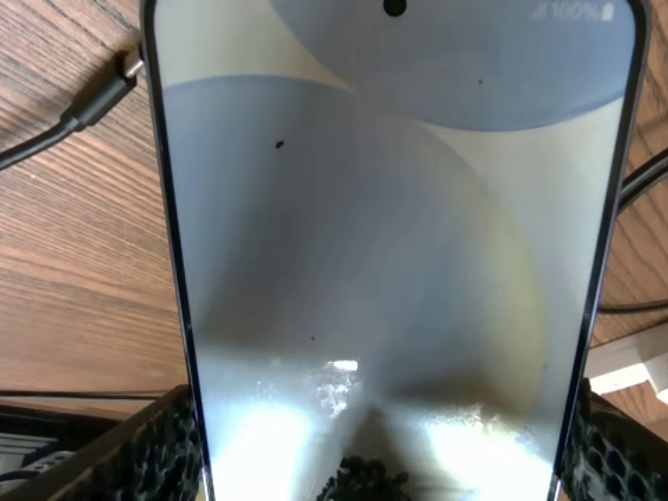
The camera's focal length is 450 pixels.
| EE vertical move in image to aim at the phone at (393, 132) | Up. |
| side shift to align with the phone | Right: 0.001 m. |
